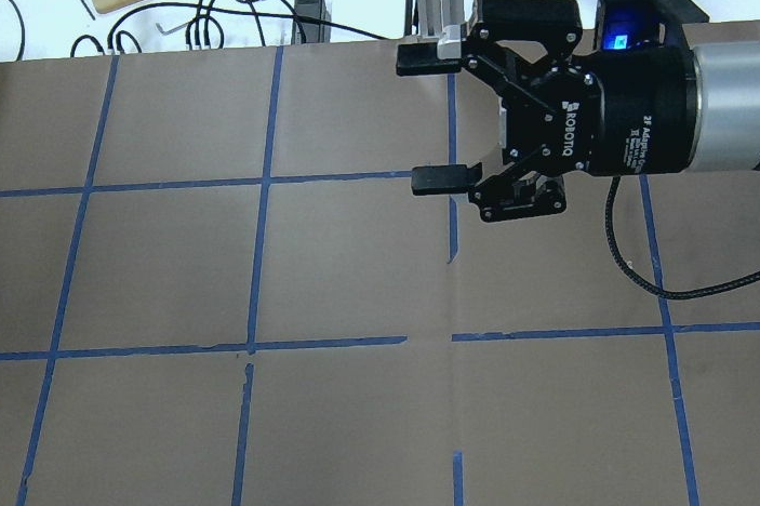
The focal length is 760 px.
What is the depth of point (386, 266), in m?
0.931
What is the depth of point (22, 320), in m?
0.925
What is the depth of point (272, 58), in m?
1.086
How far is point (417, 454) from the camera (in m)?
0.828
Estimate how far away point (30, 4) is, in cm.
127.4
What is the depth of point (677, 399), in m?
0.838
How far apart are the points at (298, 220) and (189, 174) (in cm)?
17.0
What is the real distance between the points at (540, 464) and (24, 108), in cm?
87.7
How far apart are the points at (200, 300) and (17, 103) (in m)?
0.453
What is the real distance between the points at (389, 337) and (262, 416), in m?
0.172
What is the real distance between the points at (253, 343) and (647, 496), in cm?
48.1
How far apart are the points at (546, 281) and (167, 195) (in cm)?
50.8
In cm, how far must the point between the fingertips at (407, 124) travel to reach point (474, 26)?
8.5
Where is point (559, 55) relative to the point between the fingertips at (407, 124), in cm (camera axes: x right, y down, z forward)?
8.9, -2.6, -4.6
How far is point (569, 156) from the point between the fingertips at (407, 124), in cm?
10.5
